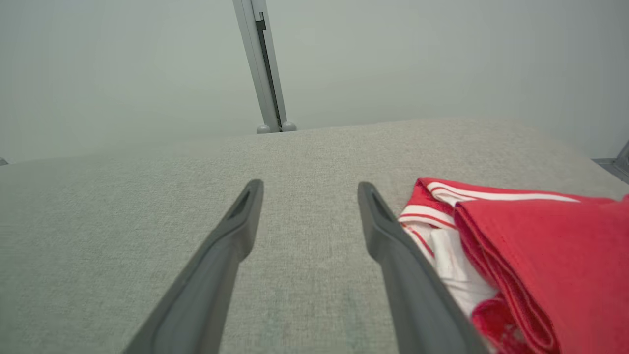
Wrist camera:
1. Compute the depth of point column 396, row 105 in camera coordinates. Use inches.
24.4 inches.
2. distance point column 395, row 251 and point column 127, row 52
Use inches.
29.2 inches.
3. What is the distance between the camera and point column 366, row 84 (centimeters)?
59.2 centimeters.
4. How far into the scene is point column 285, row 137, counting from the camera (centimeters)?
35.7 centimeters.
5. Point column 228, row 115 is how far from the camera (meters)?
0.647 meters.
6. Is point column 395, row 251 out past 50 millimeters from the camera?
Yes.
